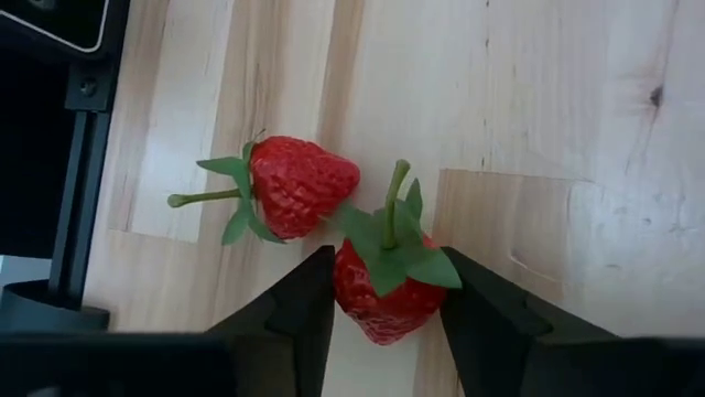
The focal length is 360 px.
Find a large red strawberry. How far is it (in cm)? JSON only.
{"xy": [304, 180], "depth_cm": 9.4}
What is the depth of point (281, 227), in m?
0.10
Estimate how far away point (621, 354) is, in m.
0.04
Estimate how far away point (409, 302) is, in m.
0.09
